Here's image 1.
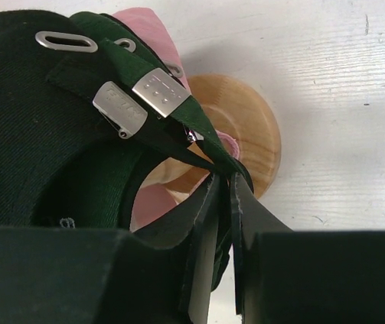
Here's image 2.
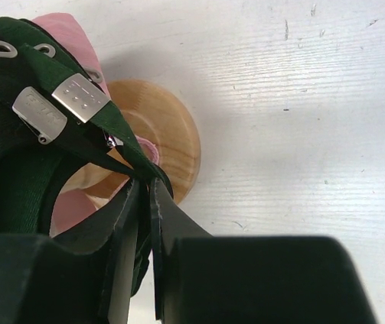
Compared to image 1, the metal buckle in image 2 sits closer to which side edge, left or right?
Left.
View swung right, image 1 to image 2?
Yes.
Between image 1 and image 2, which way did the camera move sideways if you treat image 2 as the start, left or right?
Left.
